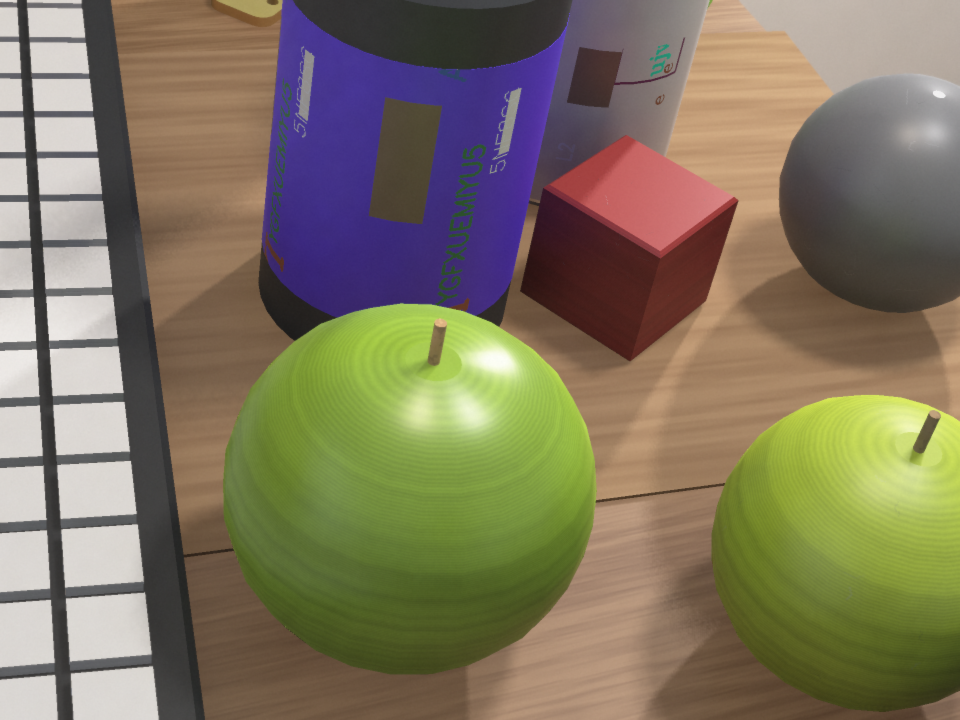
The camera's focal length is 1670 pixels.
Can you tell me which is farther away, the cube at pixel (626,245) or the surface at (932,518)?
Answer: cube at pixel (626,245)
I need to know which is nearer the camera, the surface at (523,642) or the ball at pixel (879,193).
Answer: surface at (523,642)
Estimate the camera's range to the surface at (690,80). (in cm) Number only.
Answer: 56.2
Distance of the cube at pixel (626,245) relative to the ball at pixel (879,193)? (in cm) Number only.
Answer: 7.0
